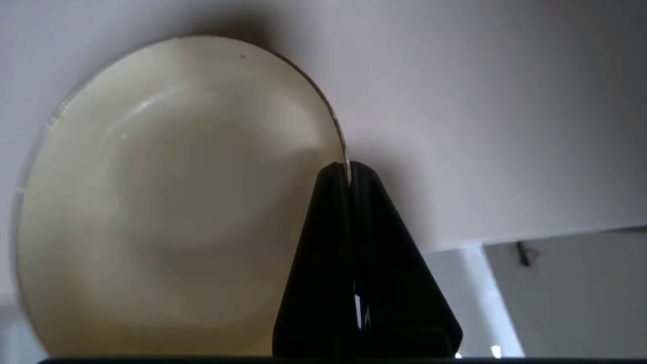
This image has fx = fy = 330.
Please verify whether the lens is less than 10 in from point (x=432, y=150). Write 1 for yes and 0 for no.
1
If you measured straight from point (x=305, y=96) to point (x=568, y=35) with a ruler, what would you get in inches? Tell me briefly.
From point (x=305, y=96) to point (x=568, y=35) it is 4.7 in.
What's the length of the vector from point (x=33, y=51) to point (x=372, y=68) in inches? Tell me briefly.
Point (x=372, y=68) lies at a distance from point (x=33, y=51) of about 6.9 in.
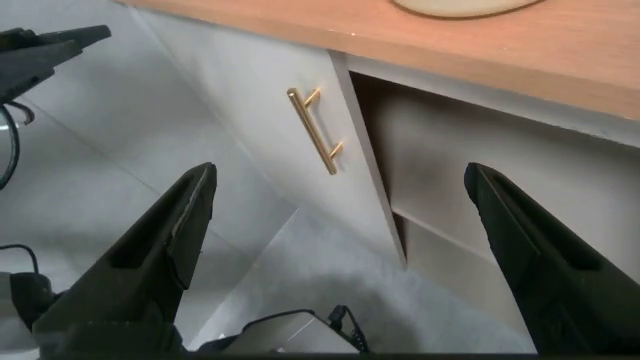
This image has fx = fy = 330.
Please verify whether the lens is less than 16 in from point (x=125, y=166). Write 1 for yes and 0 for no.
0
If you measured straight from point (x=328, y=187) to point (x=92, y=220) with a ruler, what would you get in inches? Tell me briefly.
From point (x=328, y=187) to point (x=92, y=220) it is 17.9 in.
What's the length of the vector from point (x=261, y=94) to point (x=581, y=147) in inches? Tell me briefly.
Point (x=581, y=147) lies at a distance from point (x=261, y=94) of about 19.2 in.
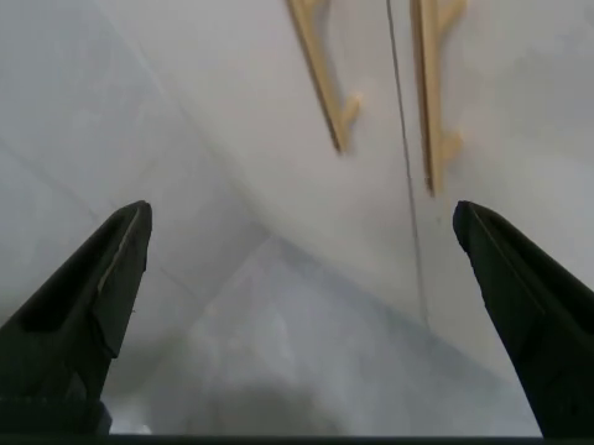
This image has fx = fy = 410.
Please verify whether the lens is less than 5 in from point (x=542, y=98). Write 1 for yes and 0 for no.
0
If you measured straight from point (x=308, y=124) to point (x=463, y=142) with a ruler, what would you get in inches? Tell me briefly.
From point (x=308, y=124) to point (x=463, y=142) it is 6.0 in.
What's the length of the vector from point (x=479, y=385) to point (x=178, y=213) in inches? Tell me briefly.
Point (x=178, y=213) lies at a distance from point (x=479, y=385) of about 23.6 in.
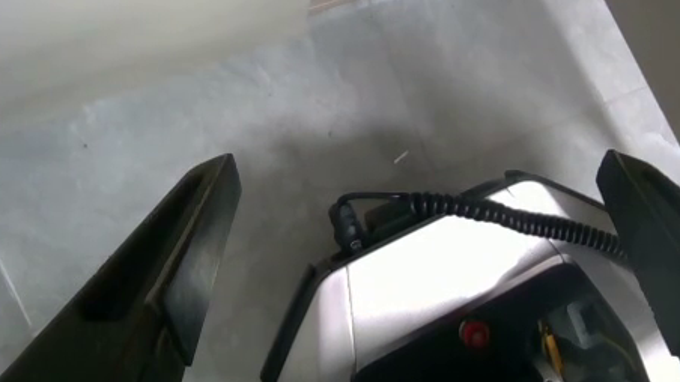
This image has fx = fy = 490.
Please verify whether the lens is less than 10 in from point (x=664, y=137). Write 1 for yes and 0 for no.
0
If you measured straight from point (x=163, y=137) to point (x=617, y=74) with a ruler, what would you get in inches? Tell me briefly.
From point (x=163, y=137) to point (x=617, y=74) it is 25.9 in.
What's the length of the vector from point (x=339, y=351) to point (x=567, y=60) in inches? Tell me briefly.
Point (x=567, y=60) lies at a distance from point (x=339, y=351) of about 21.3 in.
